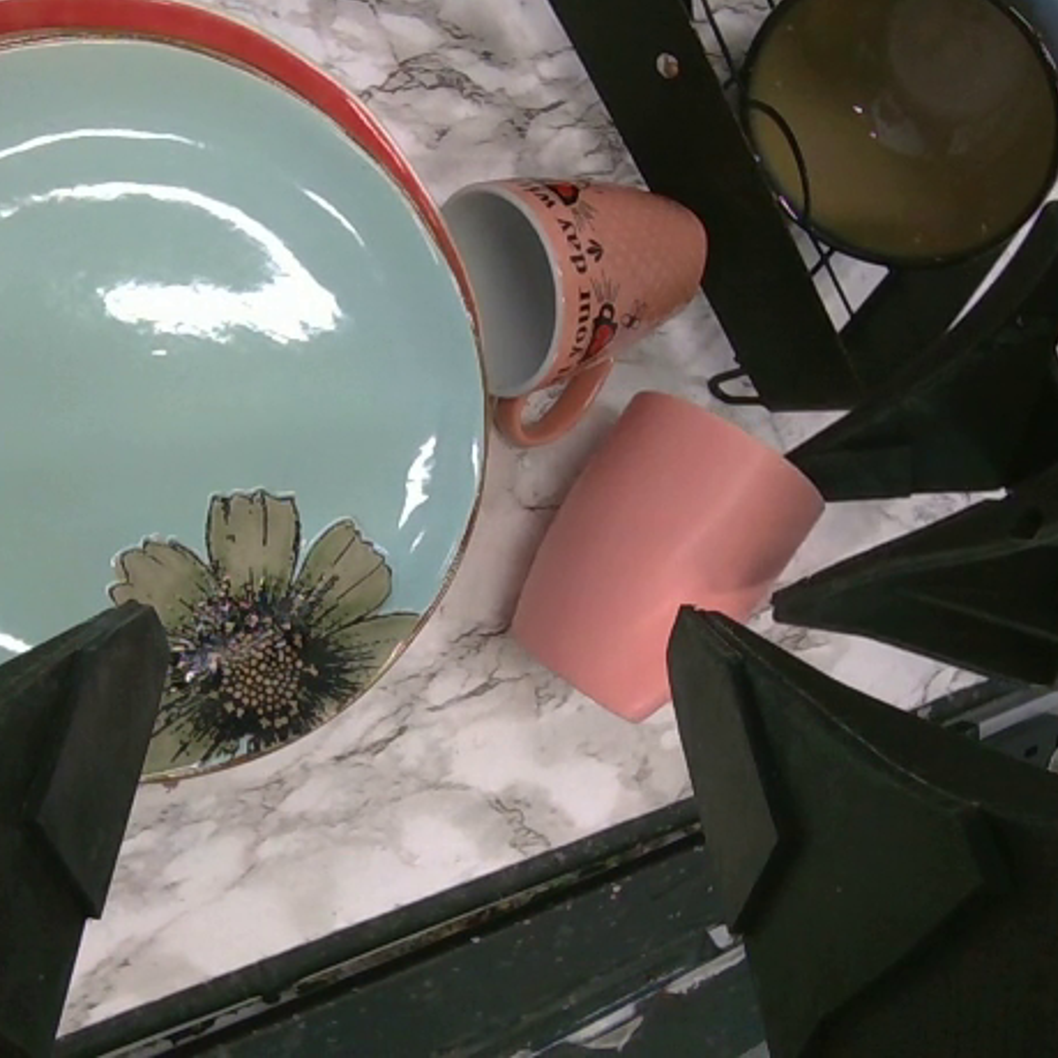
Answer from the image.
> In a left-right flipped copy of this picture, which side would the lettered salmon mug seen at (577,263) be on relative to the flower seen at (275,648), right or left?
left
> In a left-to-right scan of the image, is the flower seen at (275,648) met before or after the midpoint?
before
